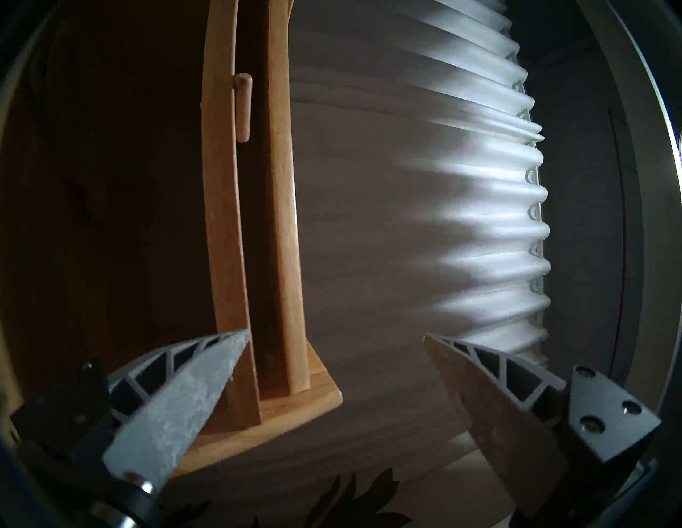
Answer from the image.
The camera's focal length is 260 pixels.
the camera and the point at [170, 316] less than 7 inches apart?
No.
the camera and the point at [495, 89] less than 100 inches apart?
Yes.
the camera and the point at [187, 271] less than 10 inches apart?
No.
the camera and the point at [243, 494] less than 20 inches apart?
No.
